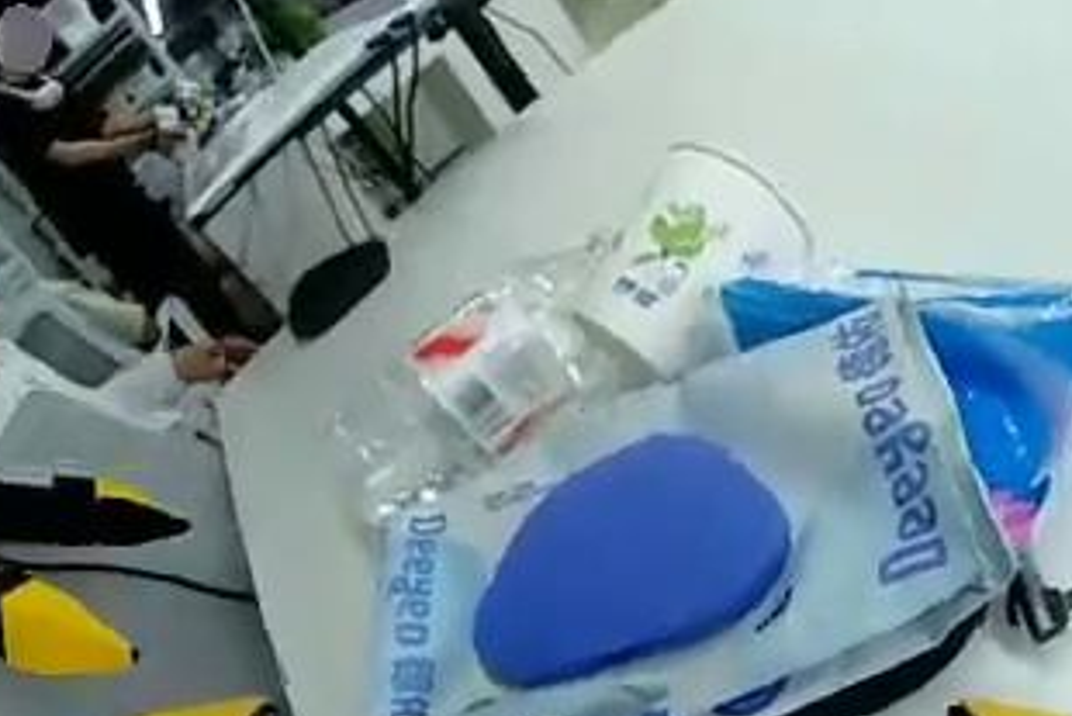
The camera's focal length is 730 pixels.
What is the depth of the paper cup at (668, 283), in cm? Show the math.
Physical size ≈ 8.4 cm
Endpoints: (613, 349), (760, 178)
Apparent size = √((760 - 613)² + (349 - 178)²) = 225 px
Depth = focal length × physical size / apparent size = 730 × 8.4 / 225 = 27.3 cm
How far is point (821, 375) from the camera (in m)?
0.196
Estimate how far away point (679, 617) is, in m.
0.181
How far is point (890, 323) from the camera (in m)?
0.192
